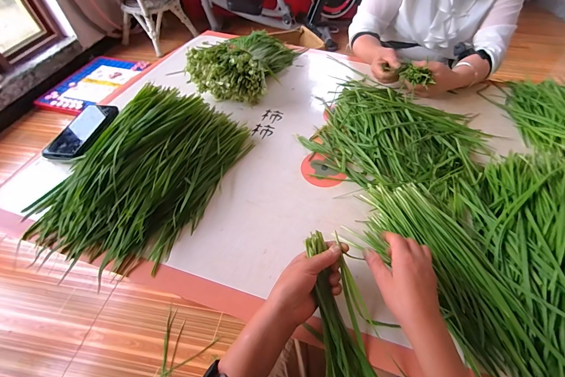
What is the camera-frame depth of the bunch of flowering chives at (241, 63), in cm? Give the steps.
Opposite edges: (190, 81), (298, 52)
True size parallel to the image plane ≈ 30.4 cm
Apparent size = √((298 - 190)² + (81 - 52)²) = 112 px
Focal length ≈ 290 px
Depth = focal length × true size / apparent size = 290 × 30.4 / 112 = 78.7 cm
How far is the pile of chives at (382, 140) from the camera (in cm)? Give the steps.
Opposite edges: (327, 119), (476, 174)
True size parallel to the image plane ≈ 34.6 cm
Apparent size = √((476 - 327)² + (174 - 119)²) = 159 px
Depth = focal length × true size / apparent size = 290 × 34.6 / 159 = 63.1 cm
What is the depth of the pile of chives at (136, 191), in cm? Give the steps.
Opposite edges: (213, 107), (71, 265)
True size parallel to the image plane ≈ 38.1 cm
Apparent size = √((213 - 71)² + (265 - 107)²) = 212 px
Depth = focal length × true size / apparent size = 290 × 38.1 / 212 = 52.1 cm
